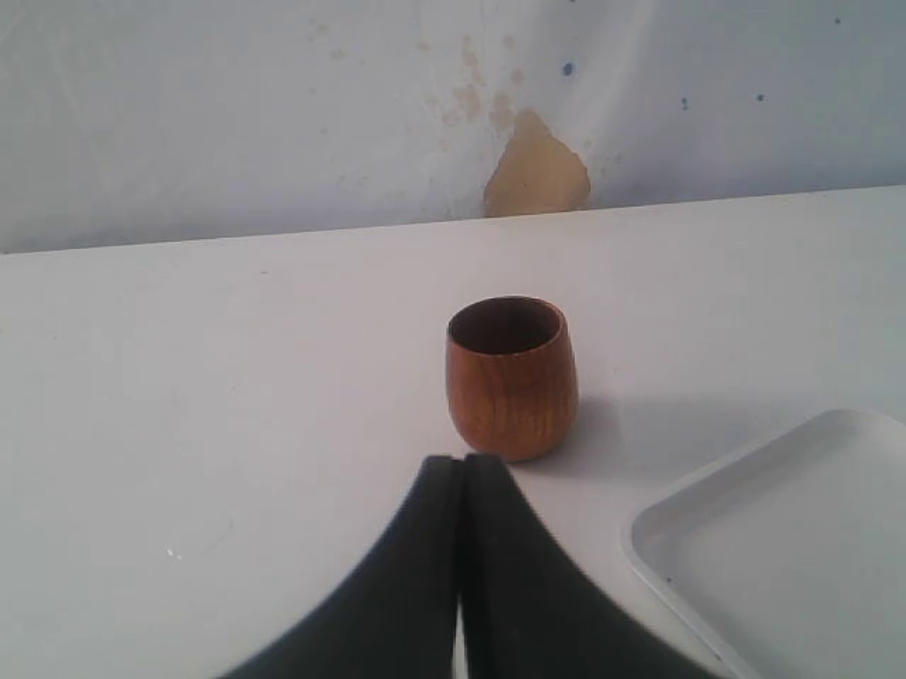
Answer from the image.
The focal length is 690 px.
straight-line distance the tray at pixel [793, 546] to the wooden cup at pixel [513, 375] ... 15.0 cm
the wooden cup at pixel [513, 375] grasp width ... 7.2 cm
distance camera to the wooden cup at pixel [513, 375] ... 35.9 cm
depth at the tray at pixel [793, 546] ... 32.2 cm
